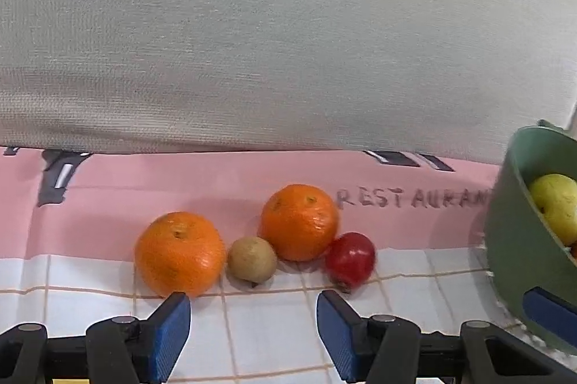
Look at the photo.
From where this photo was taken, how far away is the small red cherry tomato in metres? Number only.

0.243

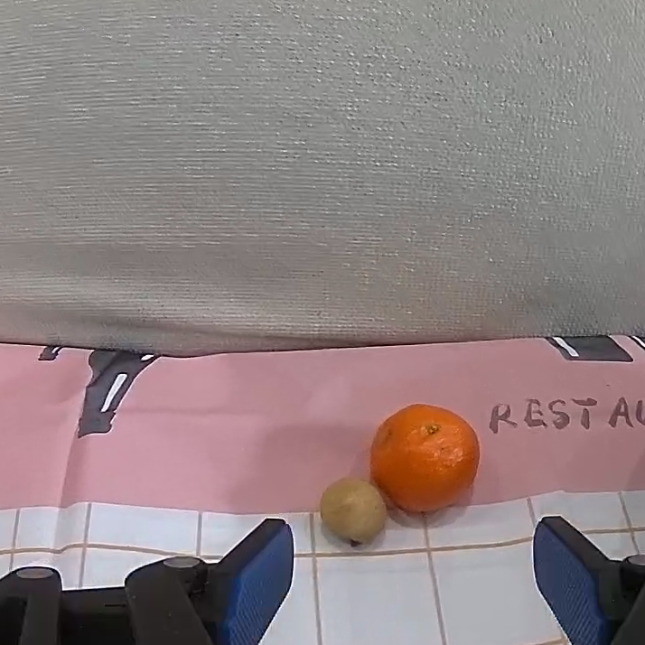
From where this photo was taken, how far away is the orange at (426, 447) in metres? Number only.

0.276

